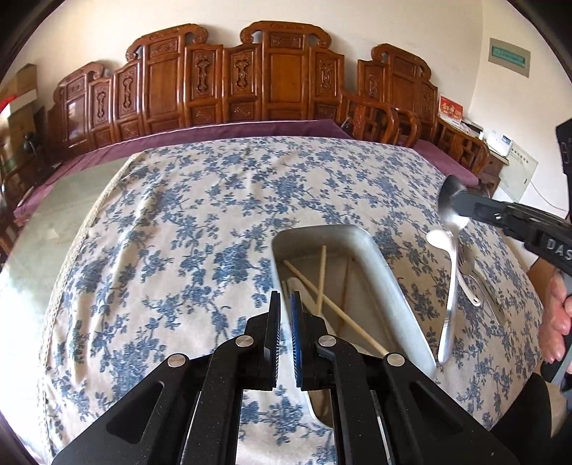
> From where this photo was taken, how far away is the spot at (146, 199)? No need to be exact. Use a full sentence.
The distance from the camera to the spot at (146, 199) is 0.36 meters.
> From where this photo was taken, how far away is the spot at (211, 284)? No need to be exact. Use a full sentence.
The distance from the camera to the spot at (211, 284) is 0.25 meters.
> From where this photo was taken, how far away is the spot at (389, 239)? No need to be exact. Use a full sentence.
The distance from the camera to the spot at (389, 239) is 0.33 meters.
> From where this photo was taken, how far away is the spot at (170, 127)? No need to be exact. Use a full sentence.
The distance from the camera to the spot at (170, 127) is 1.01 meters.
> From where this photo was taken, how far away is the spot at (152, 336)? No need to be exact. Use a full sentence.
The distance from the camera to the spot at (152, 336) is 0.20 meters.
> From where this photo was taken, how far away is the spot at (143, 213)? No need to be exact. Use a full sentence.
The distance from the camera to the spot at (143, 213) is 0.33 meters.
